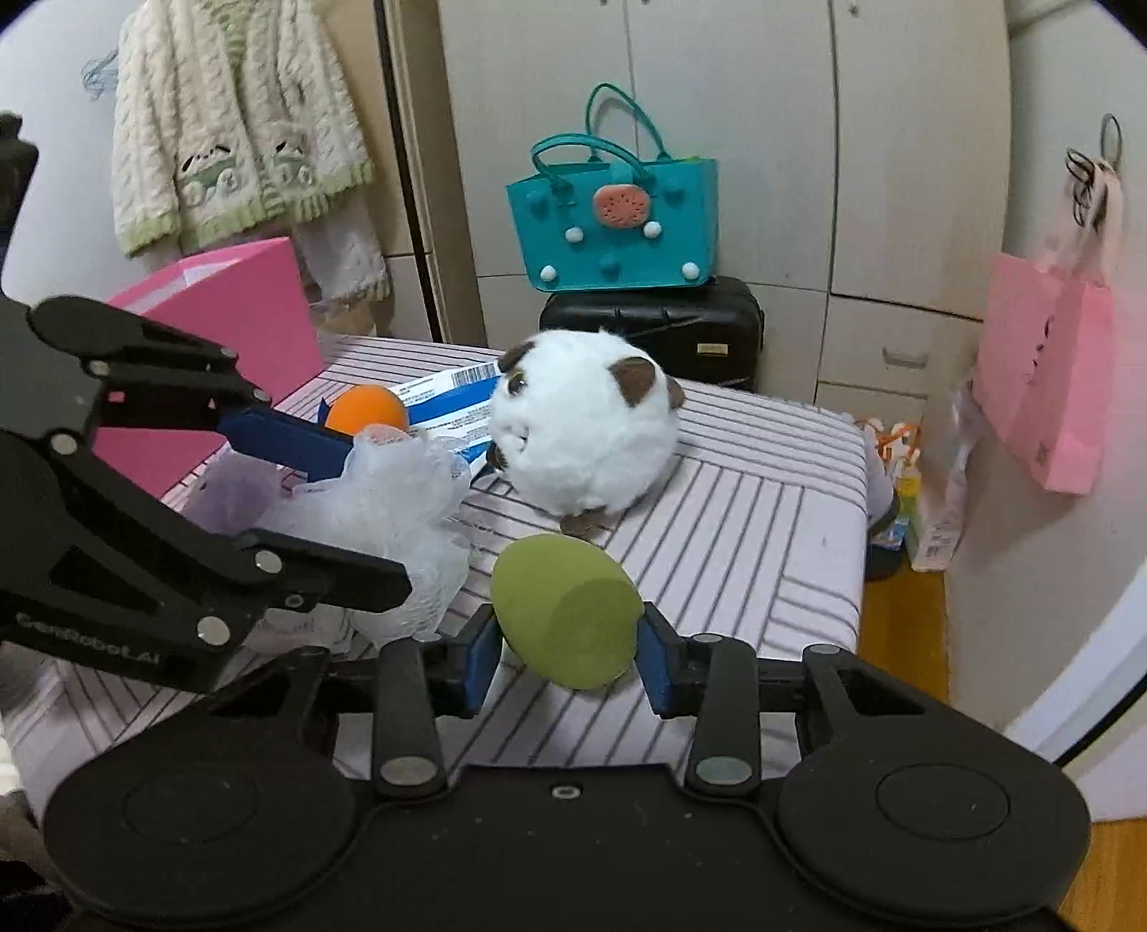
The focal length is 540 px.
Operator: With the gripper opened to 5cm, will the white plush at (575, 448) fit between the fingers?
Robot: no
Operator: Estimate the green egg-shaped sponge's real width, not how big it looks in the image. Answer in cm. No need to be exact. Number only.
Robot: 4
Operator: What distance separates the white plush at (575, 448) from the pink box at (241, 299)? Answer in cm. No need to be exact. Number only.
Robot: 26
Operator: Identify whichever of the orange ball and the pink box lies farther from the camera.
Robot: pink box
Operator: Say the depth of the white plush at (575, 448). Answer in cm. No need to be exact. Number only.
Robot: 18
